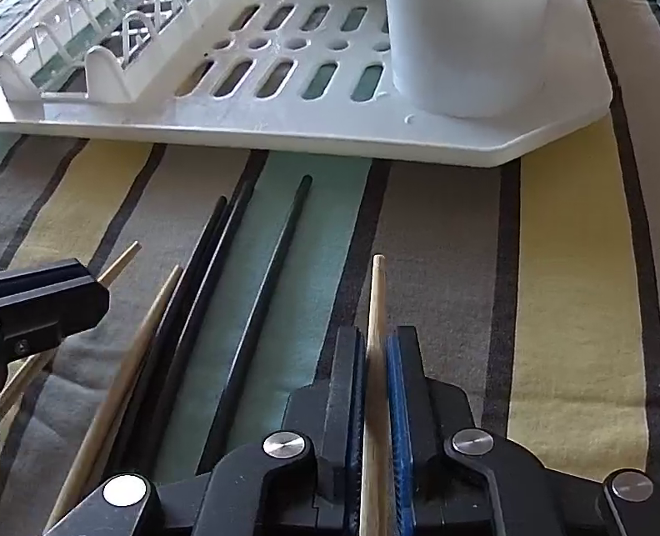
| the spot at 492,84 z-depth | 0.182 metres |
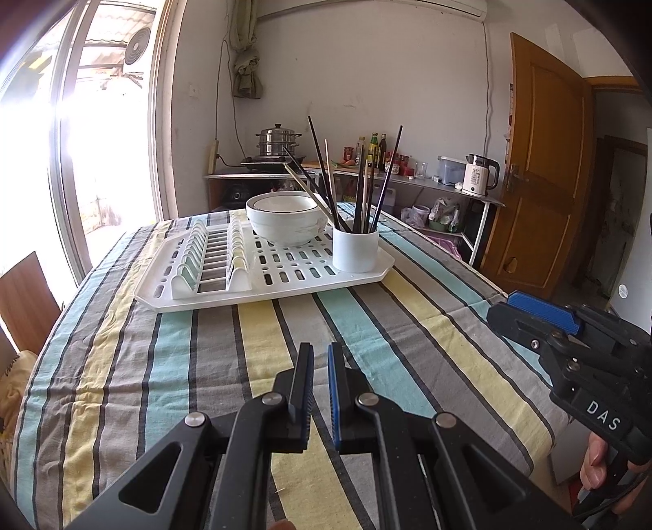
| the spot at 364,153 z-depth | 1.554 metres |
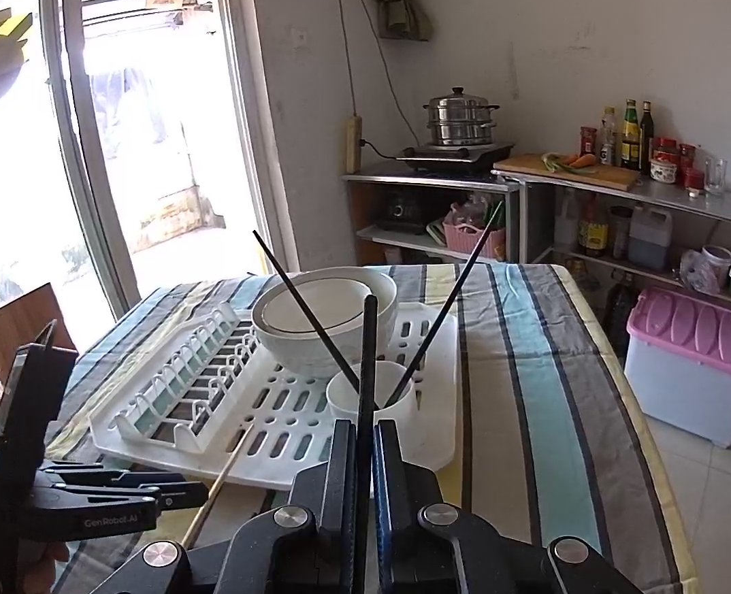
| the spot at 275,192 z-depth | 1.552 metres |
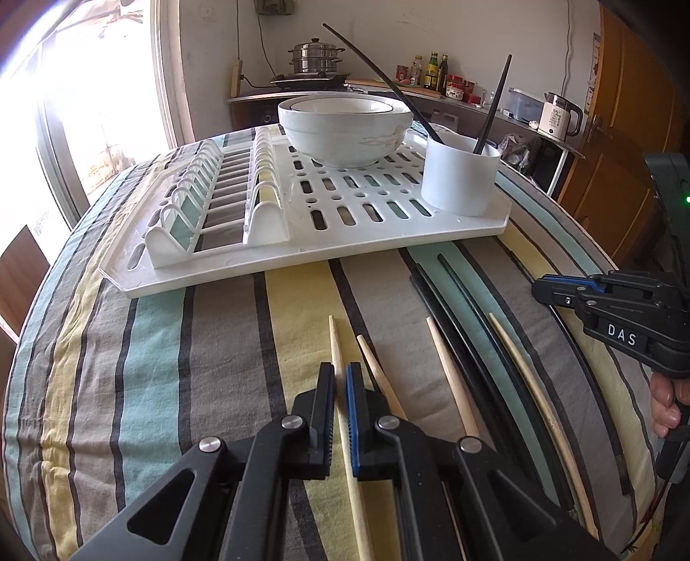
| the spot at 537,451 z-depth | 0.099 metres |
